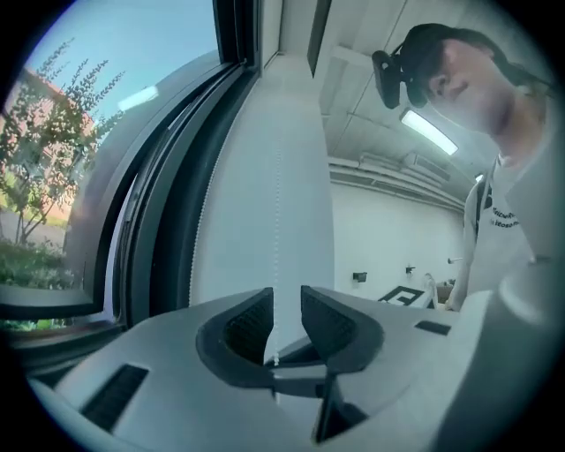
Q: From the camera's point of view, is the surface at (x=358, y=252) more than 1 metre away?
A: Yes.
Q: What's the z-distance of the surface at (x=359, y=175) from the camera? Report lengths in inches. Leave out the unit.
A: 65.7
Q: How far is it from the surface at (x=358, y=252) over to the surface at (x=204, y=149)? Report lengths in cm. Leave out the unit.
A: 197.3
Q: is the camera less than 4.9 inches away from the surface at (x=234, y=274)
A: No.
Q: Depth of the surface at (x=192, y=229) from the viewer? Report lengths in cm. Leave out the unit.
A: 18.6
